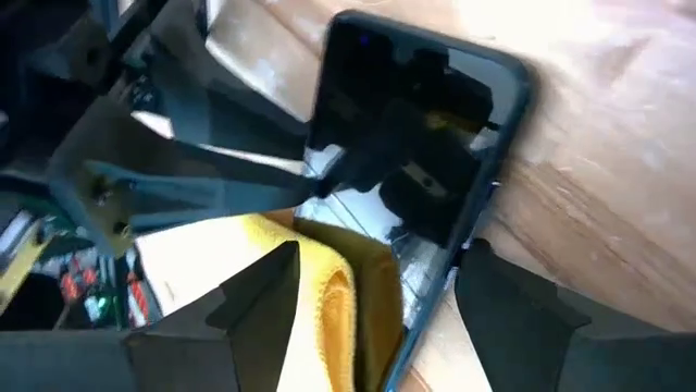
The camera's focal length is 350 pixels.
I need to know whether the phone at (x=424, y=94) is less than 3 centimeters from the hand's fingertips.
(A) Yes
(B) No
(B)
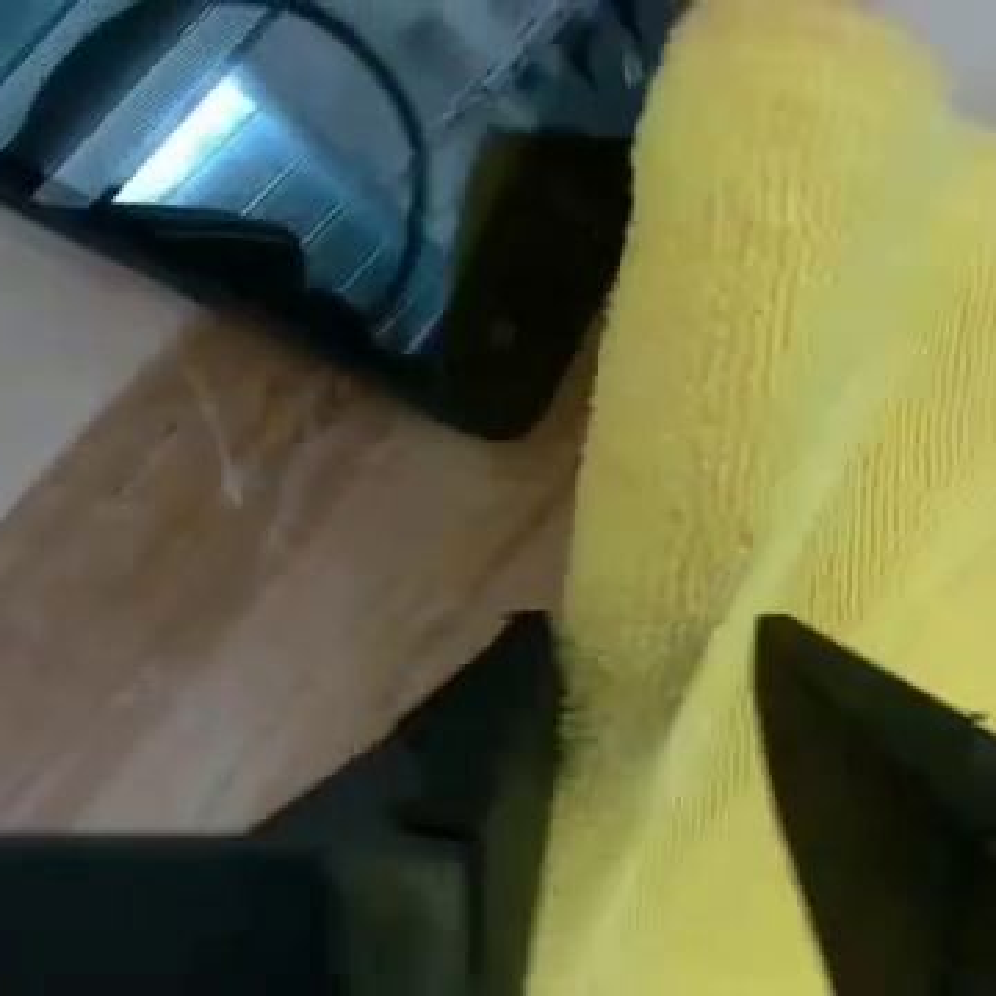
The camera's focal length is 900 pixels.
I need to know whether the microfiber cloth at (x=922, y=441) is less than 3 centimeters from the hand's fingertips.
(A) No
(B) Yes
(A)
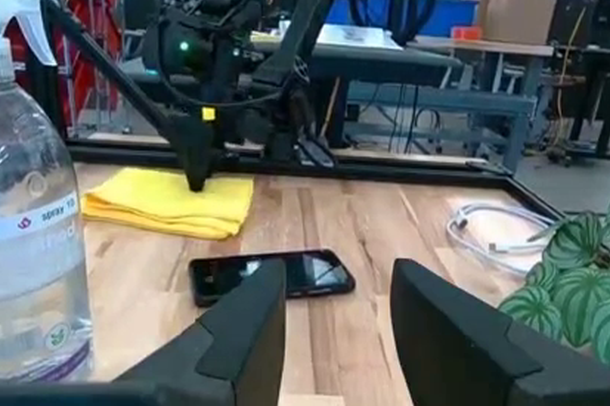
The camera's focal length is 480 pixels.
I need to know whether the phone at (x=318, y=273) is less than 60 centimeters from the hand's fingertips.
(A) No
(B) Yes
(B)
